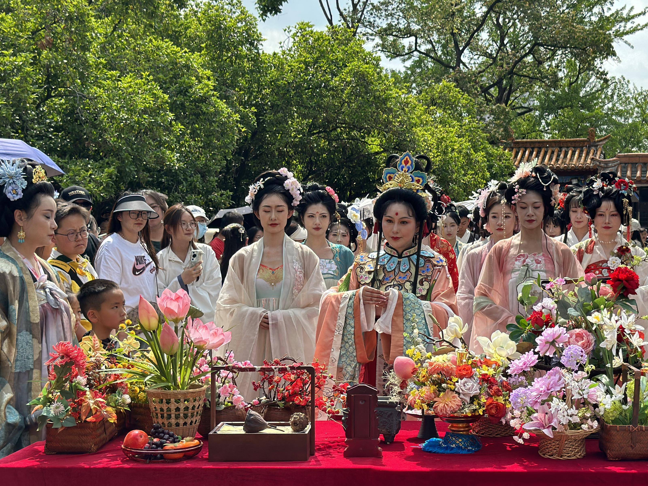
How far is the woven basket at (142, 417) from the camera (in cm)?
274.8
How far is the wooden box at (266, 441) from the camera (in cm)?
247.9
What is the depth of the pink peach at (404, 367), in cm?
274.2
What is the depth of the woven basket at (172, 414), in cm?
257.4
